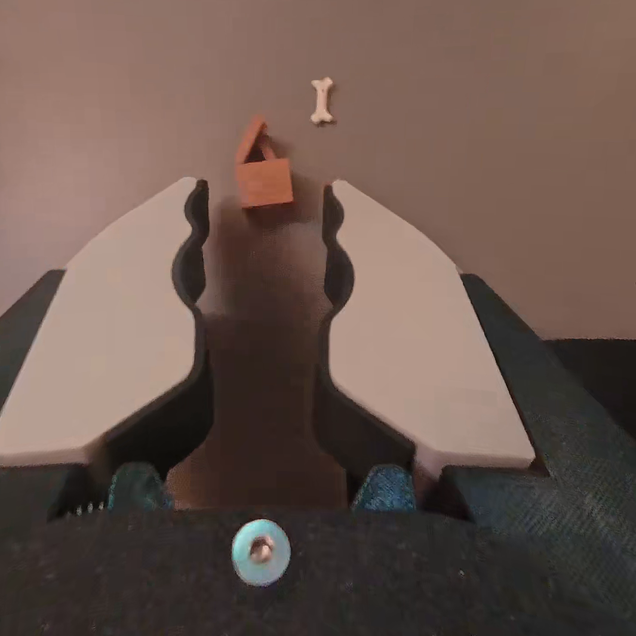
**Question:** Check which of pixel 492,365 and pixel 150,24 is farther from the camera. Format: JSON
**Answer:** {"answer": "pixel 150,24"}

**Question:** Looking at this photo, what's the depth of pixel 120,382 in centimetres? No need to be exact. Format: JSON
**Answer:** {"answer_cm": 7}

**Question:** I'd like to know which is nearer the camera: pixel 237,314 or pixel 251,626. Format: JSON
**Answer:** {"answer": "pixel 251,626"}

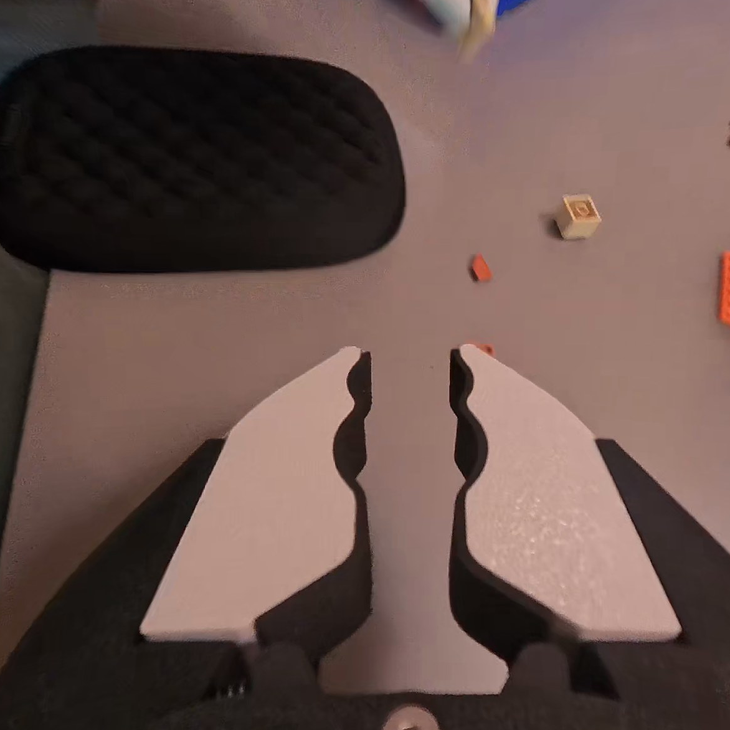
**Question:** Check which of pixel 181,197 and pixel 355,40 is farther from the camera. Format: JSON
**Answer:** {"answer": "pixel 355,40"}

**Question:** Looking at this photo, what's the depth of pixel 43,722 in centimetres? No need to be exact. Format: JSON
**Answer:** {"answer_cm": 6}

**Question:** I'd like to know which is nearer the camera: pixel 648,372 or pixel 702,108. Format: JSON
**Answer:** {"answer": "pixel 648,372"}

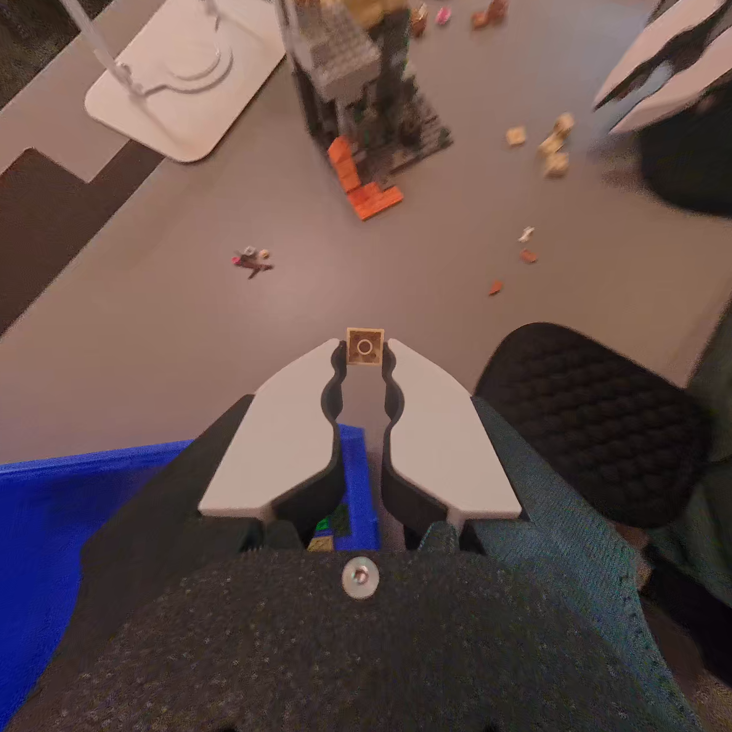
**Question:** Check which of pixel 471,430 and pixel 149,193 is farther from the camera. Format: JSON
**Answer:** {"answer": "pixel 149,193"}

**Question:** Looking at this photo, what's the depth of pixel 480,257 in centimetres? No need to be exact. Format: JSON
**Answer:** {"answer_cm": 30}

